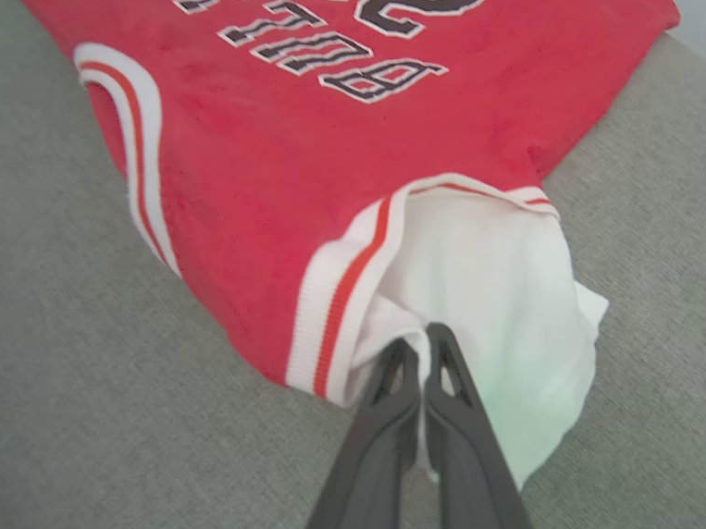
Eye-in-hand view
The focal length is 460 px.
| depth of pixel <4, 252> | 9.5 inches. |
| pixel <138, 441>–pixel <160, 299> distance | 2.4 inches. |
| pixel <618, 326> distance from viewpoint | 7.6 inches. |
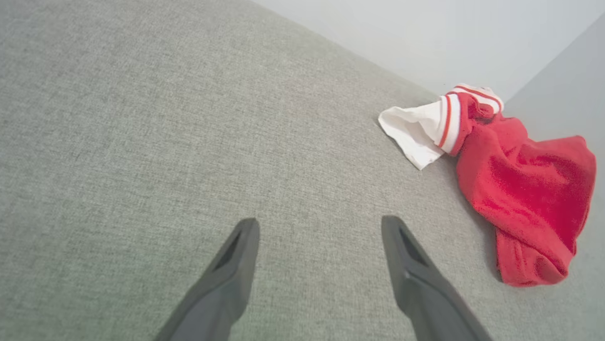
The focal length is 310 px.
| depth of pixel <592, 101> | 27.7 inches. |
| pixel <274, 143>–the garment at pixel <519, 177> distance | 8.1 inches. |
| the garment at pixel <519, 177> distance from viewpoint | 9.7 inches. |
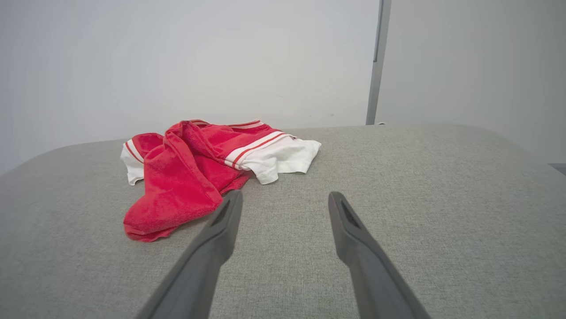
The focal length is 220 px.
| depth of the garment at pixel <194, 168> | 9.6 inches. |
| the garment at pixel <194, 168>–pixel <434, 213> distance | 10.5 inches. |
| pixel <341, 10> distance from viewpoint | 21.3 inches. |
